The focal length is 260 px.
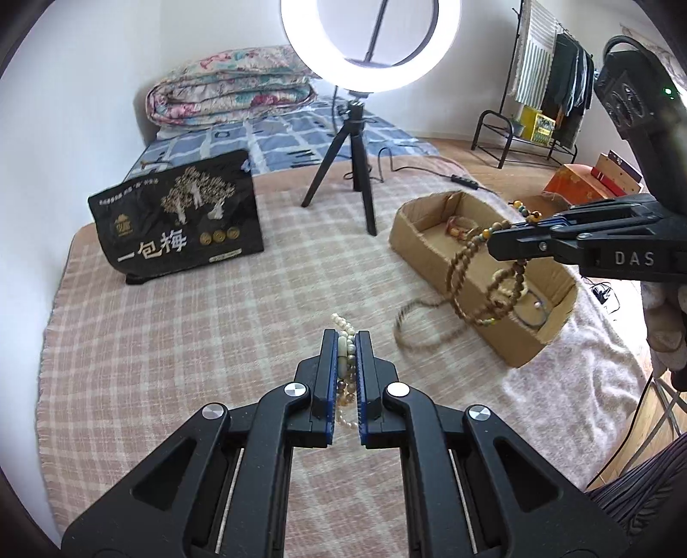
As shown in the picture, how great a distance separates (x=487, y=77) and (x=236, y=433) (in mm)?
2539

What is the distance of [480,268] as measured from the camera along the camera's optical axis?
1.196 feet

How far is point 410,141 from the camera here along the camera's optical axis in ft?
2.61

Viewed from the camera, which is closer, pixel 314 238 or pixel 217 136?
pixel 314 238

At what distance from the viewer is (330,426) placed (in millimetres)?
68

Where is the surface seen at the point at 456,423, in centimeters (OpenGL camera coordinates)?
(3.4, -4.7, -6.6)

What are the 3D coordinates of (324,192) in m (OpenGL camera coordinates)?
(-0.038, 0.149, -0.487)

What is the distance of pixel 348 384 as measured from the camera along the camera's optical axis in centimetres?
11.0

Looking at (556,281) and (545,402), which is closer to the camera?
(545,402)

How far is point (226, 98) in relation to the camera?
815mm

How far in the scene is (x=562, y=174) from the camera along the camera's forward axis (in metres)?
1.18

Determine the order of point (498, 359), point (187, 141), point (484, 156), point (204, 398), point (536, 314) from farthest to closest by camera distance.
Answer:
point (484, 156), point (187, 141), point (536, 314), point (498, 359), point (204, 398)

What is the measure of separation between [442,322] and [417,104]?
189.7cm

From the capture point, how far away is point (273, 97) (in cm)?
89.9

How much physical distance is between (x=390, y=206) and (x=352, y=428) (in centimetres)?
37.2

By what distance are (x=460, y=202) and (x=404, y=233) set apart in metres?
0.17

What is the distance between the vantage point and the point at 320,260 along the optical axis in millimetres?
360
